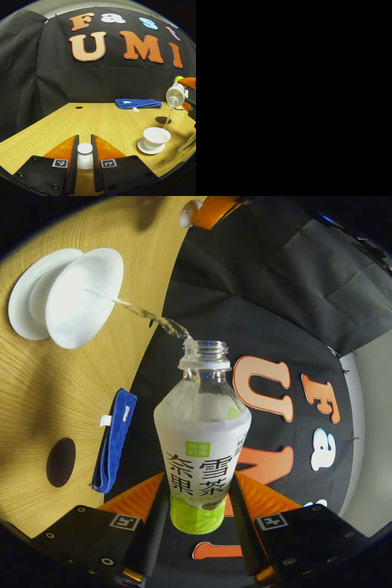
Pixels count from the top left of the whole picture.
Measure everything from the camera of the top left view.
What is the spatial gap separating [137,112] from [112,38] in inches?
26.22

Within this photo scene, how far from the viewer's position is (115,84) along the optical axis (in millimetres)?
693

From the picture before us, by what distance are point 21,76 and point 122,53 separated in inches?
31.04

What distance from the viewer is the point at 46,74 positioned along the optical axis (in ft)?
2.05

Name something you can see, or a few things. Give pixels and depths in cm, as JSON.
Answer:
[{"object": "white teacup lid", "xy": [85, 156], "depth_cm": 8.6}]

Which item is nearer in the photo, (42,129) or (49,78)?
(42,129)

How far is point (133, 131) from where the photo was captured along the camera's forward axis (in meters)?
0.33

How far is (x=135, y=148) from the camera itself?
0.21 m

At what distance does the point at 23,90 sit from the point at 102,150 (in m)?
0.66

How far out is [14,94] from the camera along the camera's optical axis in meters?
0.37

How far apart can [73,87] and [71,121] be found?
0.38 metres

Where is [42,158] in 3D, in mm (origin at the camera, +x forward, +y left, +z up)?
(54, 53, -72)

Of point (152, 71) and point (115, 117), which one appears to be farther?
point (152, 71)

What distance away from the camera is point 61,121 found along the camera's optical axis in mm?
410

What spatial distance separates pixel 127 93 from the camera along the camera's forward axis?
71.3 cm

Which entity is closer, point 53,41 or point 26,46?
point 26,46

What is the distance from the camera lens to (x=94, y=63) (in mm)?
630

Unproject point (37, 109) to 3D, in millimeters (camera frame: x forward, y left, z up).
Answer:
(611, 516, -108)
